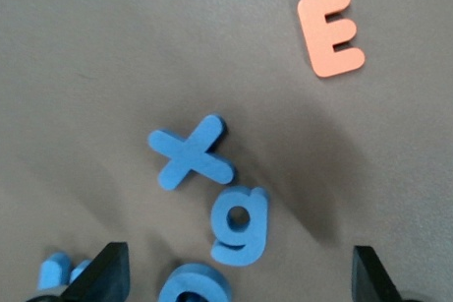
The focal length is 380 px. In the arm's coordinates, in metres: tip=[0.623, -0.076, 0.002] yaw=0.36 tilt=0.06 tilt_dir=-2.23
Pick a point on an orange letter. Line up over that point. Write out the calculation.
Orange letter: pixel (322, 35)
Going straight down, the gripper lands at: (241, 263)
Offset right in the image ≈ 0.035 m
Offset up in the image ≈ 0.096 m
Image right, in the arm's axes = (cos(yaw), sin(yaw)) = (cos(0.36), sin(0.36)) = (0.936, 0.352)
Image up, in the arm's axes = (-sin(yaw), cos(yaw)) = (-0.352, 0.936)
Move = offset right × image right + offset up × image up = 0.035 × (0.936, 0.352) + 0.096 × (-0.352, 0.936) = (-0.001, 0.102) m
Target = tip + move = (0.623, -0.076) + (-0.001, 0.102) = (0.622, 0.026) m
Length of the move = √((-0.001)² + 0.102²) = 0.102 m
Lined up before moving (within 0.02 m)? 0.102 ≥ 0.02, so no
